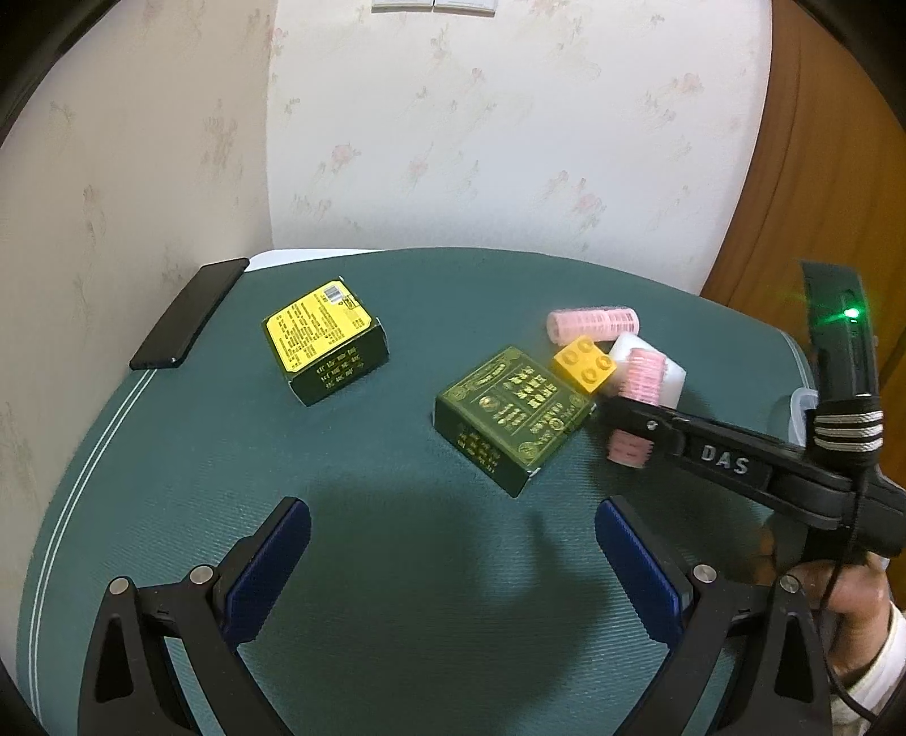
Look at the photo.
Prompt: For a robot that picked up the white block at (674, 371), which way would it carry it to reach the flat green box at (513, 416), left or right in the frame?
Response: Left.

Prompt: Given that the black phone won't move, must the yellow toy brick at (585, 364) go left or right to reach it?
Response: Left.

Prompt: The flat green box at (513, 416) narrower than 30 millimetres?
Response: No.

